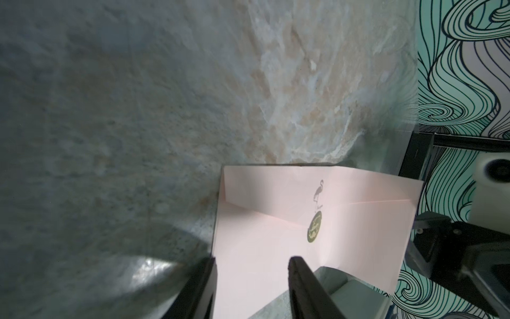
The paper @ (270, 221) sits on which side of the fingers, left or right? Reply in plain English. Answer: Relative to the end effector, the paper @ (270, 221) falls on the right.
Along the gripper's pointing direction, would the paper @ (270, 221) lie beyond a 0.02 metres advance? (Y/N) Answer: Y.
